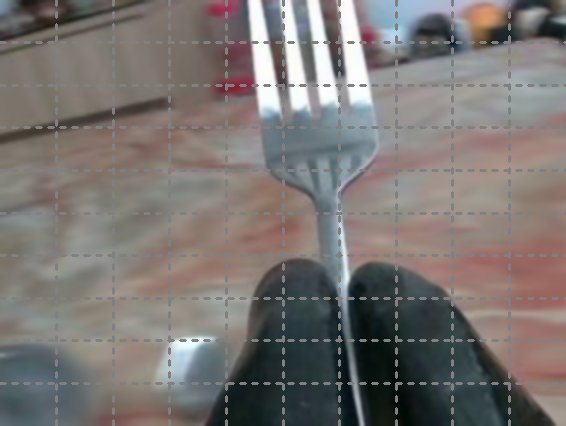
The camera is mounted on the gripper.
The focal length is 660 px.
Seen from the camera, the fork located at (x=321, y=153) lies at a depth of 124 mm.
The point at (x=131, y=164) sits 866 mm from the camera.
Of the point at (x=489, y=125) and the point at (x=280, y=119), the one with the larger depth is the point at (x=489, y=125).
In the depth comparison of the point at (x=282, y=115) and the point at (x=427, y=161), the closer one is the point at (x=282, y=115).
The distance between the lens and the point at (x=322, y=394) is 64 mm.
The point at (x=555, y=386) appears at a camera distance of 317 mm.
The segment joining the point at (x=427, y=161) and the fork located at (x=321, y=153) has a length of 513 mm.
